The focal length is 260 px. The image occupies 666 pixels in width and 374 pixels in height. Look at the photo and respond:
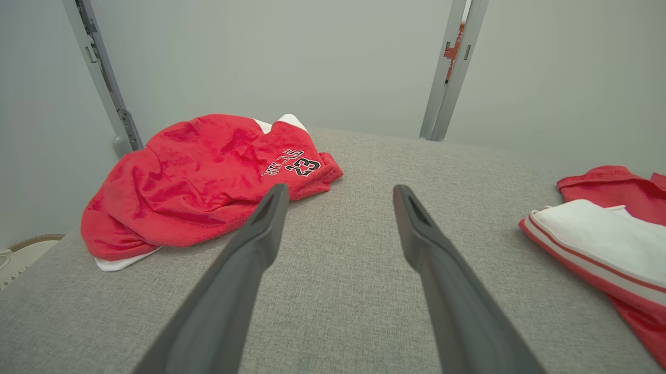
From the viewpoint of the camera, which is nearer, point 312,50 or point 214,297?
point 214,297

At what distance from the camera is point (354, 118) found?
0.74 metres

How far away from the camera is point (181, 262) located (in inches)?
8.31

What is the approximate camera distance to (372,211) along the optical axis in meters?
0.27

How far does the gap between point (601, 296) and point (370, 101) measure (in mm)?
614

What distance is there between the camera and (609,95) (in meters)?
0.61

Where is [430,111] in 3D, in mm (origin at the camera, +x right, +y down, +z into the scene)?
(275, -189, 706)

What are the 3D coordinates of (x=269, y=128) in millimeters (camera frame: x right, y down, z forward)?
(-96, -78, 389)

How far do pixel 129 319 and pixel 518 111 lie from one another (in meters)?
0.86

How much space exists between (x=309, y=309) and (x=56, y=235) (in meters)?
0.65

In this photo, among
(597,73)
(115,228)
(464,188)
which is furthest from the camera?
(597,73)

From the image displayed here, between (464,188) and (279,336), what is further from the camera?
(464,188)

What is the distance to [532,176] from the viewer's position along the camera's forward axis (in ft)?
1.13

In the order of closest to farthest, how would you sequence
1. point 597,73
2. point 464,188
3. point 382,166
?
point 464,188, point 382,166, point 597,73

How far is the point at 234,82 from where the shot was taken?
72.3cm

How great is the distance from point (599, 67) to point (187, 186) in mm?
911

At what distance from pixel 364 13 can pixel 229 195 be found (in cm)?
57.2

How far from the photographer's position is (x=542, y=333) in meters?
0.17

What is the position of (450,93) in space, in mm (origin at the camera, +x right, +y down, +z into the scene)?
(320, -232, 675)

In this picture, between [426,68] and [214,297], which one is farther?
[426,68]

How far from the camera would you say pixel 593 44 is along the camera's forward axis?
0.56 meters

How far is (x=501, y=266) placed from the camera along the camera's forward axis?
0.22 m

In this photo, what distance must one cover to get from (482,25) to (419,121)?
0.27m
